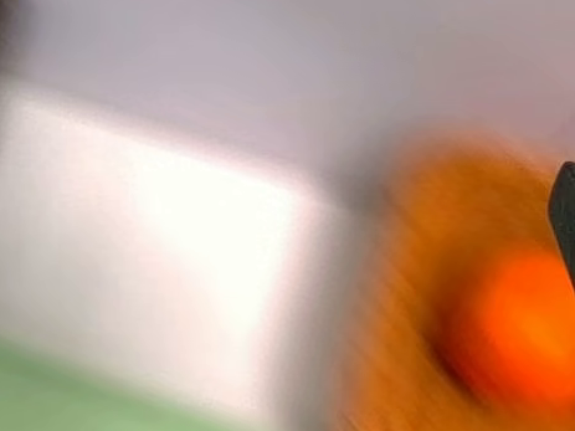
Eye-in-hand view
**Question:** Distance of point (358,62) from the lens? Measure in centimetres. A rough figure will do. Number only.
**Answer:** 42

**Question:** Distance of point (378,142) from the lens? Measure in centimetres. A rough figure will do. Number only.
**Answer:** 47

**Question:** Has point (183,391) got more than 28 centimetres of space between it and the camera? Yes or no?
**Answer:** yes

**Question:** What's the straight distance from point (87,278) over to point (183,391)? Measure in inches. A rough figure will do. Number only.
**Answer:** 3

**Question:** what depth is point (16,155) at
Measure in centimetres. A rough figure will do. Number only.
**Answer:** 48

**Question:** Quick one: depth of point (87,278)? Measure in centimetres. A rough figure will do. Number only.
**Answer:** 45

